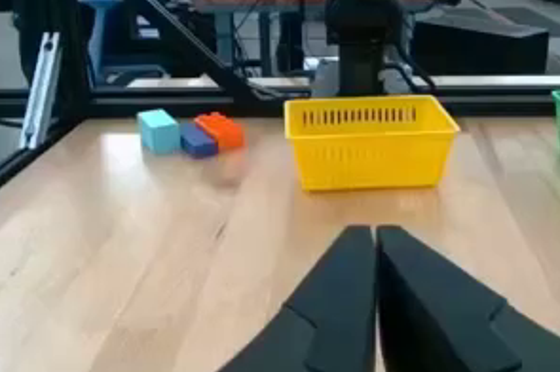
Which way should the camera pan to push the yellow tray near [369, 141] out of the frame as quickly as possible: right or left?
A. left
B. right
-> A
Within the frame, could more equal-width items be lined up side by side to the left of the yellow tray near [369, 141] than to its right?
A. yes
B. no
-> A
